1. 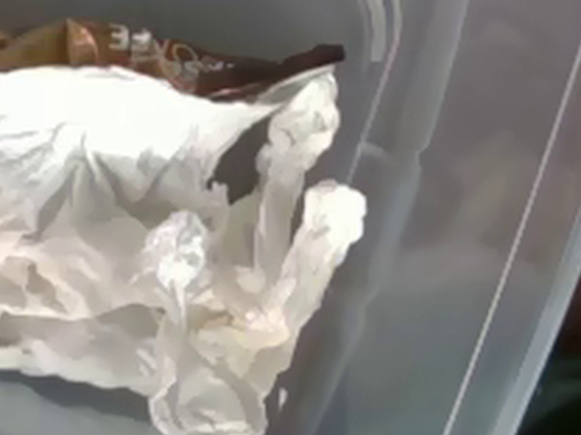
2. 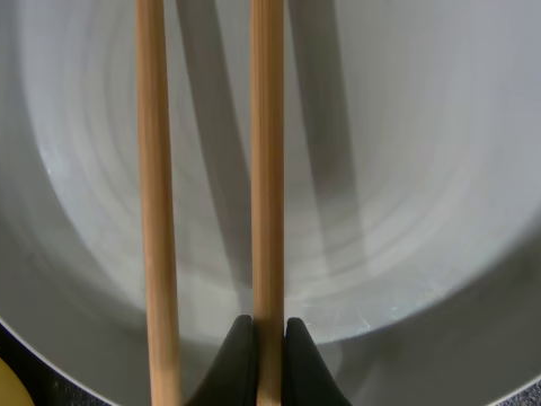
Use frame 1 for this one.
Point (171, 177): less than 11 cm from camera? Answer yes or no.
No.
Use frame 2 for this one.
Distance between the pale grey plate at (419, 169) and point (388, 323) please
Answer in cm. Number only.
4.6
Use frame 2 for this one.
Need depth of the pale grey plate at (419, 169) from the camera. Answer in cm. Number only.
9.7
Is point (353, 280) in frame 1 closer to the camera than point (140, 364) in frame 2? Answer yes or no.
No.
